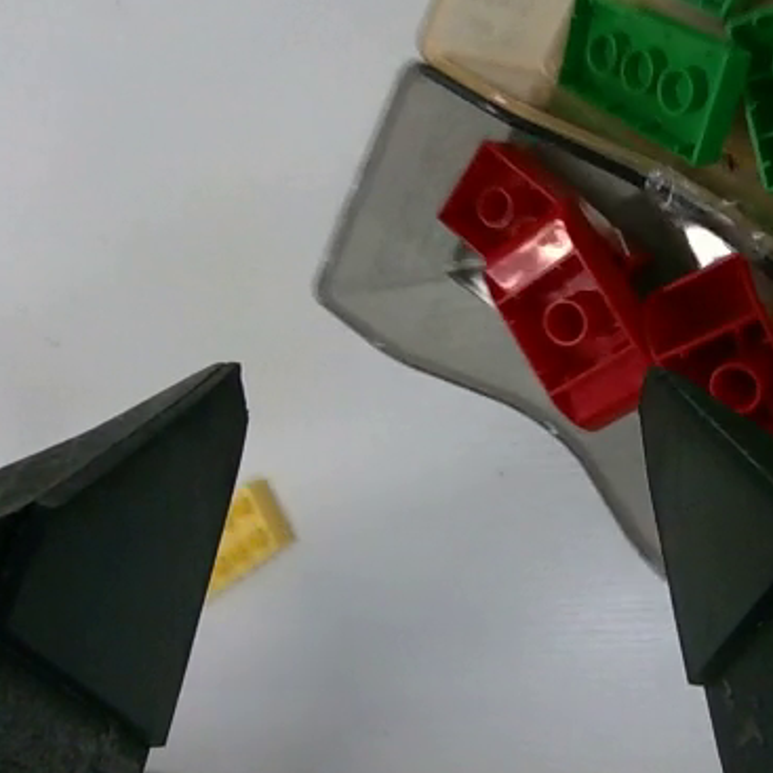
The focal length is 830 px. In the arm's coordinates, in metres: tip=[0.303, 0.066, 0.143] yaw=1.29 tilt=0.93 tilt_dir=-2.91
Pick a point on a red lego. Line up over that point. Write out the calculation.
Red lego: pixel (721, 327)
Where the gripper would land: (632, 325)
Gap right in the picture ≈ 0.023 m
Gap up in the picture ≈ 0.000 m
Picture right, in the arm's axes = (cos(yaw), sin(yaw)) = (cos(1.29), sin(1.29)) = (0.277, 0.961)
Picture up, in the arm's axes = (-sin(yaw), cos(yaw)) = (-0.961, 0.277)
Move = gap right × picture right + gap up × picture up = 0.023 × (0.277, 0.961) + 0.000 × (-0.961, 0.277) = (0.006, 0.022) m
Target = tip + move = (0.303, 0.066) + (0.006, 0.022) = (0.309, 0.088) m
Length of the move = √(0.006² + 0.022²) = 0.023 m
Already lined up (within 0.02 m)? 0.023 ≥ 0.02, so no
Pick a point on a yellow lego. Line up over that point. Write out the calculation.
Yellow lego: pixel (258, 529)
Where the gripper would land: (632, 325)
Gap right in the picture ≈ -0.187 m
Gap up in the picture ≈ -0.111 m
Picture right, in the arm's axes = (cos(yaw), sin(yaw)) = (cos(1.29), sin(1.29)) = (0.277, 0.961)
Picture up, in the arm's axes = (-sin(yaw), cos(yaw)) = (-0.961, 0.277)
Move = gap right × picture right + gap up × picture up = -0.187 × (0.277, 0.961) + (-0.111) × (-0.961, 0.277) = (0.055, -0.210) m
Target = tip + move = (0.303, 0.066) + (0.055, -0.210) = (0.358, -0.144) m
Length of the move = √(0.055² + (-0.210)²) = 0.217 m
Already lined up (within 0.02 m)? 0.217 ≥ 0.02, so no
